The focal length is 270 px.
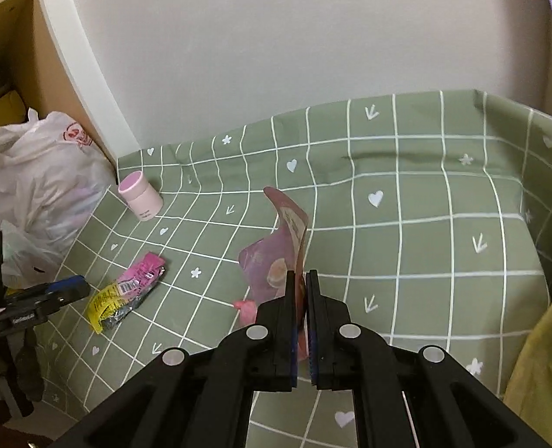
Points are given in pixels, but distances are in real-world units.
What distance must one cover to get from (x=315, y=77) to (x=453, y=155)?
157mm

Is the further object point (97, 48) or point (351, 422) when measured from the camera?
point (97, 48)

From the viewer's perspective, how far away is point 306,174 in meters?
0.277

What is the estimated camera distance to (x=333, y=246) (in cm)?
24.7

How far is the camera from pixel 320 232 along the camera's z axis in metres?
0.263

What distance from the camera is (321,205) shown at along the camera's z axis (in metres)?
0.271

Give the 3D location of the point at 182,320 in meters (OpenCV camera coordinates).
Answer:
(-0.097, 0.099, 0.254)

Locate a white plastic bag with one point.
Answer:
(34,190)

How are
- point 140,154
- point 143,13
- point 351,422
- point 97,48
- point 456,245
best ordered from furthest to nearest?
point 140,154
point 97,48
point 143,13
point 456,245
point 351,422

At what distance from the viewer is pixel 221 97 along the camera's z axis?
30.8cm

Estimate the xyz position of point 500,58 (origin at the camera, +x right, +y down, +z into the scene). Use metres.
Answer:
(0.200, -0.150, 0.143)

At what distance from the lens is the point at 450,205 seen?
186 mm

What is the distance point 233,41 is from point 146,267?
277 mm

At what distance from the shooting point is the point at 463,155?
0.631 feet

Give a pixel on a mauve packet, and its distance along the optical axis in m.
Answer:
(277, 255), 0.139 m

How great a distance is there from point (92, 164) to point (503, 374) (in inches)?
21.82

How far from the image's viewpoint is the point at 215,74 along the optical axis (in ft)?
0.930

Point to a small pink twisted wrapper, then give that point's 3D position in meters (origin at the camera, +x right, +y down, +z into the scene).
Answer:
[247, 308], at (-0.025, 0.073, 0.224)

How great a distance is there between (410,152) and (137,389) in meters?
0.246

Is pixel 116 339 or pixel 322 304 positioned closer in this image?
pixel 322 304

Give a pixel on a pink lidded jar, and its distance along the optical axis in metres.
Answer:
(141, 197), 0.369 metres
